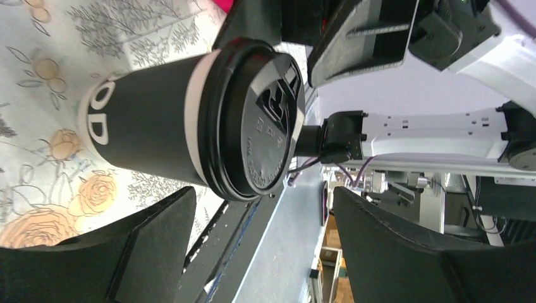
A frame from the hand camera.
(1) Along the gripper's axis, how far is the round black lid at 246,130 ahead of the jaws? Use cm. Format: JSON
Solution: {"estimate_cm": 1.0}
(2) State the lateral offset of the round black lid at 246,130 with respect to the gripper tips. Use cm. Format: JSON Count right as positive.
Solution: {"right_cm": -0.9}
